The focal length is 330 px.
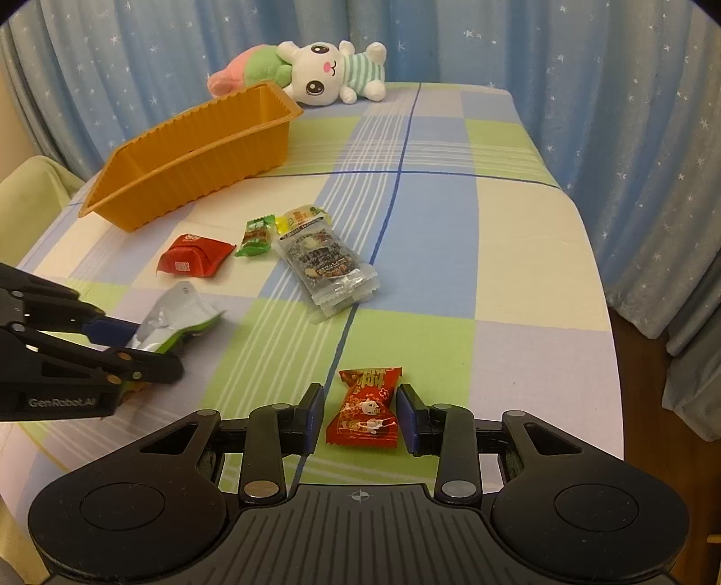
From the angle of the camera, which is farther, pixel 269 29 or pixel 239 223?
pixel 269 29

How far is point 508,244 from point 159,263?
11.13 inches

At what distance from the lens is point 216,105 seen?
0.402 m

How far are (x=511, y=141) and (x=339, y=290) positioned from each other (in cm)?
31.4

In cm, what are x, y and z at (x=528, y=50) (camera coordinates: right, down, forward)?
(36.8, -57.1, 50.0)

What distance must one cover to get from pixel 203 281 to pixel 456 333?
0.197 m

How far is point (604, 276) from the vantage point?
93.9 centimetres

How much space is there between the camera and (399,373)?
17.4cm

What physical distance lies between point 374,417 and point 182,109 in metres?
1.051

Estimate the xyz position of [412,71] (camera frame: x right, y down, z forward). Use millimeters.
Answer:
(123, -555, 629)

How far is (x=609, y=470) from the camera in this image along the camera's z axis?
0.052 m

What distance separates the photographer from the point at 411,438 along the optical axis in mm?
96

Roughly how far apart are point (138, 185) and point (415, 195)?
28.2 centimetres

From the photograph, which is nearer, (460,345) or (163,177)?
(460,345)

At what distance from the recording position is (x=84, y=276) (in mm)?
293

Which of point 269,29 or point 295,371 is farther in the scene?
point 269,29

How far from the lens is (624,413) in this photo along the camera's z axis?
2.634 ft

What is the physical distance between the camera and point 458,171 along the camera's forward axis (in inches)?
12.11

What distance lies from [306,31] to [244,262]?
0.606 metres

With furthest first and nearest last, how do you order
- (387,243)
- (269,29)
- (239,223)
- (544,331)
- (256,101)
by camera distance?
(269,29)
(256,101)
(239,223)
(387,243)
(544,331)

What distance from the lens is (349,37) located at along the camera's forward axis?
549 millimetres

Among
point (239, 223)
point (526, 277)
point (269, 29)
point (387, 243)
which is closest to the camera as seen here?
point (526, 277)

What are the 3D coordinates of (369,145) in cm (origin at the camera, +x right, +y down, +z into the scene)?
(1.2, -19.6, 36.5)
